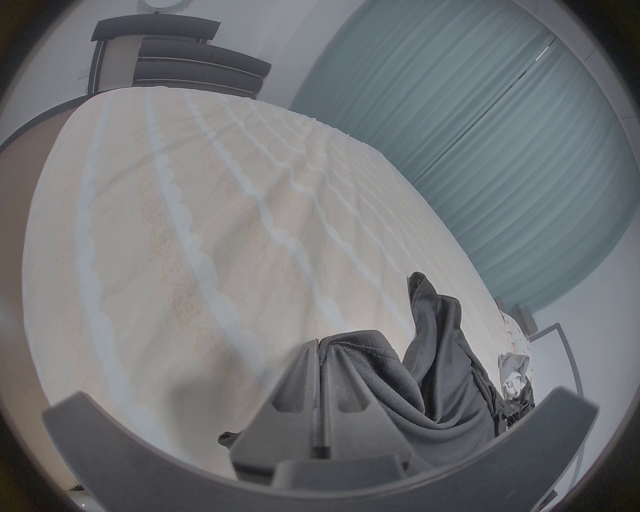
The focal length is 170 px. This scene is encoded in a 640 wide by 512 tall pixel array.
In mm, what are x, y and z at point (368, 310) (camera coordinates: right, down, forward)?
(49, 55, 165)

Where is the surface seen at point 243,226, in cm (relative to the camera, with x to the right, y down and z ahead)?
(-6.3, -2.4, 13.5)

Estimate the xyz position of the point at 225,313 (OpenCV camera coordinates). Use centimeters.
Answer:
(-5.8, 3.6, 9.5)

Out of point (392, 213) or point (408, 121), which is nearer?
point (392, 213)

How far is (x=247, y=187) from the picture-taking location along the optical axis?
0.160 m

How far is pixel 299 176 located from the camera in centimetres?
22.9

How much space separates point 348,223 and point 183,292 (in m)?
0.202

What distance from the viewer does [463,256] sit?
0.815 m

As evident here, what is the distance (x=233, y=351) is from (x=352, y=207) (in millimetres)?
246

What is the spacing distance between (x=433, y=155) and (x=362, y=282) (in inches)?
59.64

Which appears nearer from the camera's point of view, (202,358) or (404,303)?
(202,358)

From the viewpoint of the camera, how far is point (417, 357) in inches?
5.89

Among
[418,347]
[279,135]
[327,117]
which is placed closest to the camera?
[418,347]

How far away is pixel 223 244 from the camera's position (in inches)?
4.62

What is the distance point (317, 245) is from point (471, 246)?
161.8cm

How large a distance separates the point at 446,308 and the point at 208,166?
0.374 metres

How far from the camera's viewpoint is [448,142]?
993 millimetres

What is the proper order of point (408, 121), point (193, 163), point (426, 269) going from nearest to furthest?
point (193, 163)
point (426, 269)
point (408, 121)

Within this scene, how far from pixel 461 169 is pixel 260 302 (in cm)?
161.9

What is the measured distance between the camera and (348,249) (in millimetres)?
199

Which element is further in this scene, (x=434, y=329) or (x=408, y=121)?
(x=408, y=121)

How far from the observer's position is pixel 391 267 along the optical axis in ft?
0.776

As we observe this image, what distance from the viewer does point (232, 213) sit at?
0.135m
